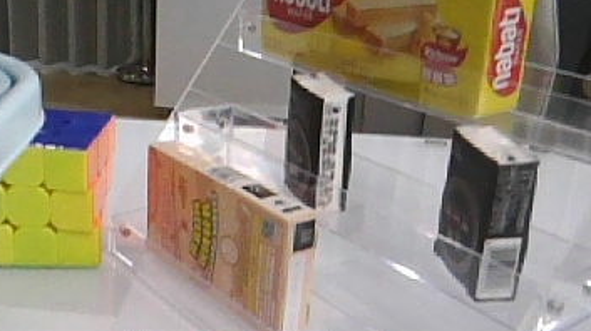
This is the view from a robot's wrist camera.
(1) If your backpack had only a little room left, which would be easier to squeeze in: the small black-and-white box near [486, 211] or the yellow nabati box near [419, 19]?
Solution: The small black-and-white box.
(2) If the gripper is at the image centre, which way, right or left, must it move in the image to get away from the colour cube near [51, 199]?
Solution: Right.
